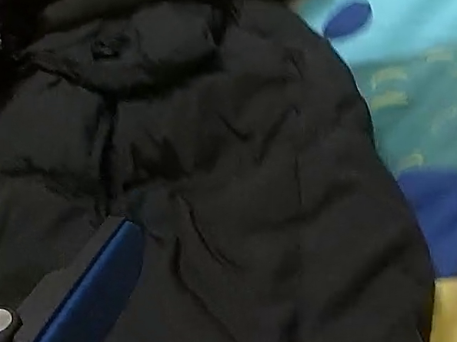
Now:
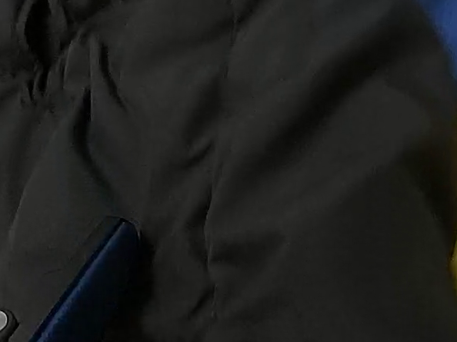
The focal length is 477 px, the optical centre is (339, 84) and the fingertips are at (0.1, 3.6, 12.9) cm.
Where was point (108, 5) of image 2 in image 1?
[186, 173]
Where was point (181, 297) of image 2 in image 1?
out of view
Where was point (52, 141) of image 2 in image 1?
[146, 266]
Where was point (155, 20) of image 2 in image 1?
[247, 205]
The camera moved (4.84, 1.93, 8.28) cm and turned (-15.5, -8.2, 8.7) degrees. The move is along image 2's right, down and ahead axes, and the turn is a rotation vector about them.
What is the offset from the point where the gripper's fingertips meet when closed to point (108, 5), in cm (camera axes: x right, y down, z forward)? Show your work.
Match in image 1: (186, 173)
Lens distortion: too large to triangulate
Depth by eye ≈ 18.0 cm
Right of the camera ≈ -9.6 cm
Down from the camera ≈ -3.3 cm
Offset = (right, down, depth) − fingertips = (-9.6, -3.3, 18.0) − (0.1, 3.6, 12.9) = (-9.7, -6.9, 5.1) cm
Would closing now pinch that exact spot? no
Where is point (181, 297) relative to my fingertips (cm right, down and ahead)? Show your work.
Match in image 1: out of view, so can't triangulate
Depth by eye ≈ 10.1 cm
Right of the camera ≈ -3.8 cm
Down from the camera ≈ 5.1 cm
Offset = (right, down, depth) − fingertips = (-3.8, 5.1, 10.1) − (0.1, 3.6, 12.9) = (-3.9, 1.5, -2.8) cm
Would closing now pinch that exact spot? maybe
